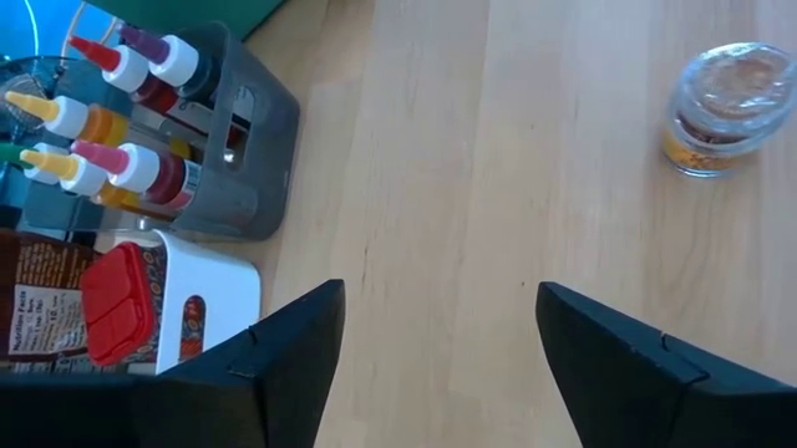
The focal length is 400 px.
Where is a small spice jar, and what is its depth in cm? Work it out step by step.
Location: (731, 101)
Opposite edges: (686, 68), (764, 140)
Apparent span = sqrt((764 - 686)^2 + (140 - 68)^2) = 106 px
Real span ≈ 4.2 cm
Distance = focal length * real span / apparent span = 400 * 4.2 / 106 = 15.8 cm
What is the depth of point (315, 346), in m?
0.082
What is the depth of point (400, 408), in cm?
23.7
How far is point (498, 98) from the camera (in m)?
0.256
